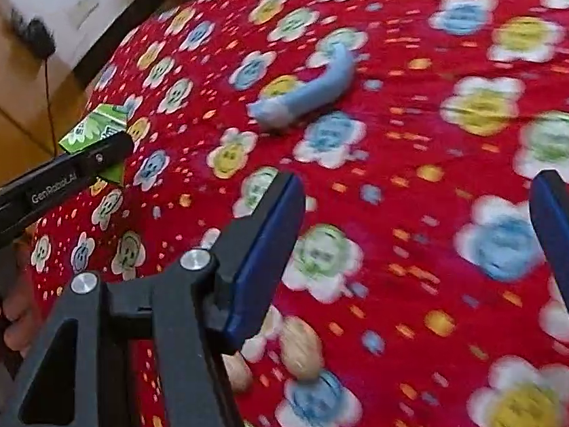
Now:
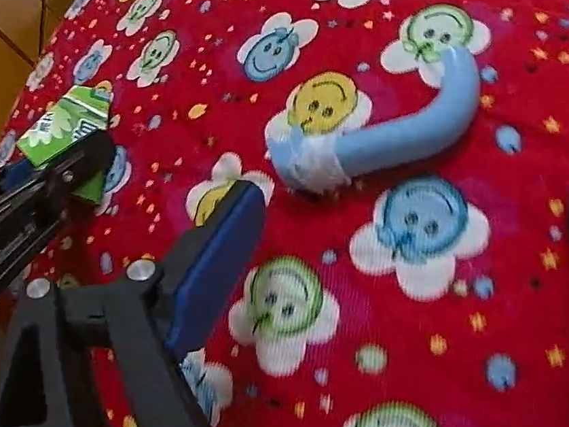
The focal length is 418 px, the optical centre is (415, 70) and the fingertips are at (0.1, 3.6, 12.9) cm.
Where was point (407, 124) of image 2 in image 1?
[316, 83]
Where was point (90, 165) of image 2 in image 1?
[116, 152]
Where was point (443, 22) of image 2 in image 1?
[341, 37]
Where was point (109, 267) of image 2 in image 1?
[159, 215]
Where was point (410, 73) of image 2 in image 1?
[323, 65]
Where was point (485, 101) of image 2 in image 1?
[361, 69]
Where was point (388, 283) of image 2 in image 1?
[313, 164]
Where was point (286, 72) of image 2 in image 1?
[258, 81]
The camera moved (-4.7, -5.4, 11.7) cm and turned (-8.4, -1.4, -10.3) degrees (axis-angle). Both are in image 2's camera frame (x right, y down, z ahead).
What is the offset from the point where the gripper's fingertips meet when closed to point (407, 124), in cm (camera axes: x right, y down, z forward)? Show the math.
Match in image 1: (316, 83)
Lens distortion: small
Without the rotation = (316, 83) rotated by (8.4, 1.4, 10.3) degrees = (331, 5)
Parallax in y = 5 - 124 = -119 px
Pixels from centre = 5 - 70 = -65 px
Depth = (focal length * move down - pixels from centre * move ahead) / parallax = (418 * (-5.4) - (-65) * 11.7) / (-119) = (-2257.2 - (-760.5)) / (-119) = -1496.7 / (-119) = 12.6 cm
Right of the camera = (x - centre x) * depth / focal length = (407 - 415) * 12.6 / 418 = -0.2 cm
Down from the camera = (y - centre y) * depth / focal length = (124 - 70) * 12.6 / 418 = 1.6 cm
Offset = (right, down, depth) - fingertips = (-0.2, 1.6, 12.6) - (0.1, 3.6, 12.9) = (-0.3, -2.0, -0.3) cm
Between the fingers? no
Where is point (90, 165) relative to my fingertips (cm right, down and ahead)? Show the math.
Match in image 1: (116, 152)
Lens distortion: too large to triangulate
Estimated depth ~ 14.7 cm
Right of the camera ~ -15.1 cm
Down from the camera ~ 4.4 cm
Offset = (right, down, depth) - fingertips = (-15.1, 4.4, 14.7) - (0.1, 3.6, 12.9) = (-15.2, 0.8, 1.8) cm
Between the fingers? no
